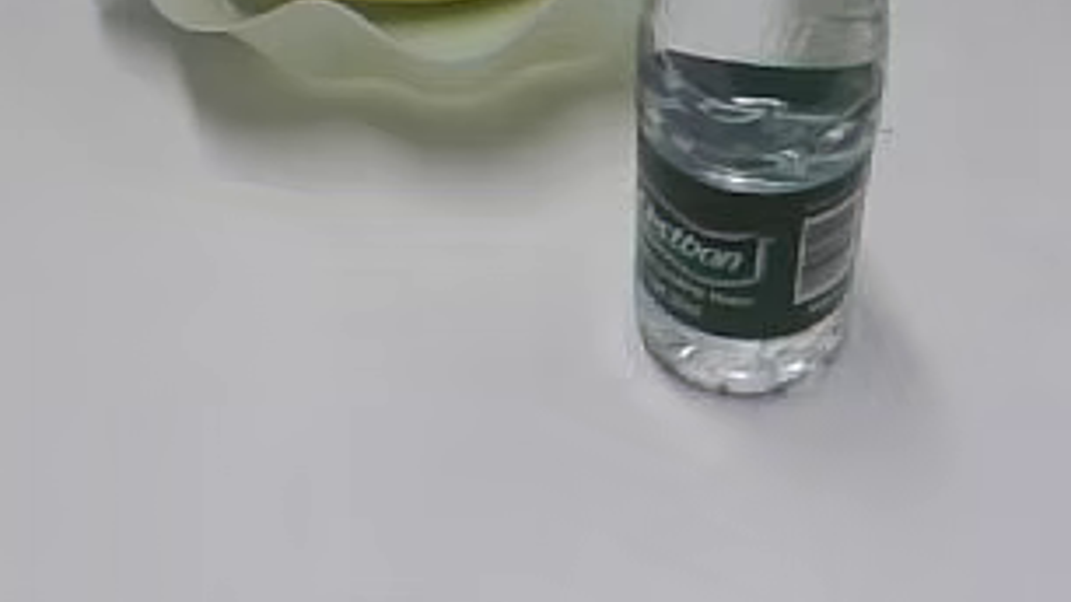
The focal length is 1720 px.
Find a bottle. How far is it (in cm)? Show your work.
Location: (764, 26)
Edge pixels: (641, 53), (882, 73)
Span in pixels = √((882 − 641)² + (73 − 53)²) = 242 px
Physical span ≈ 5.4 cm
Depth = focal length × physical span ÷ span in pixels = 1720 × 5.4 ÷ 242 = 38.4 cm
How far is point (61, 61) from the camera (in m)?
0.529
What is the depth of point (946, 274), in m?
0.490
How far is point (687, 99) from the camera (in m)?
0.382
